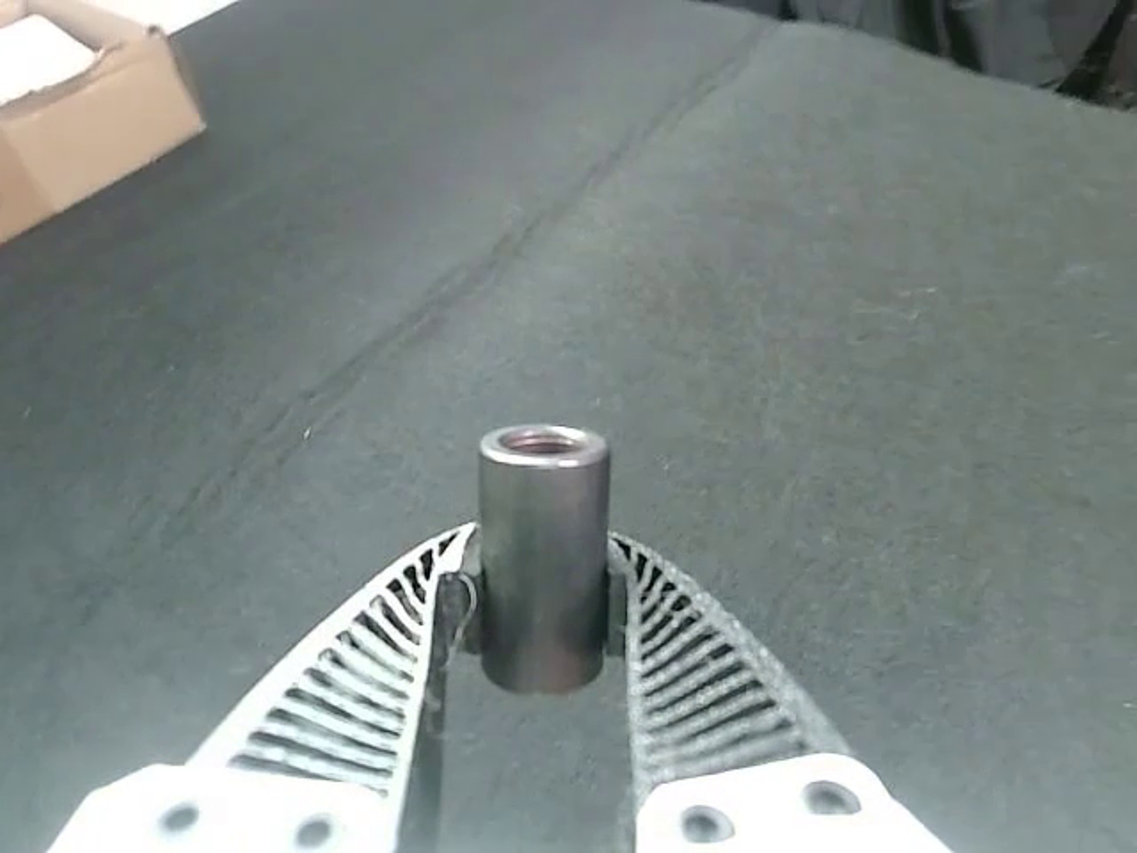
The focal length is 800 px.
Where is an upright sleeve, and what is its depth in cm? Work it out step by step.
Pixel: (546, 509)
Edges: (533, 691), (548, 425)
Size in the image = sqrt((548 - 533)^2 + (691 - 425)^2) = 266 px
Real size: about 4.0 cm
Distance = focal length * real size / size in the image = 800 * 4.0 / 266 = 12.0 cm
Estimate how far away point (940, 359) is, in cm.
29.4
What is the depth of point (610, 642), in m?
0.125
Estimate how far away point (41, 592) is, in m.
0.265
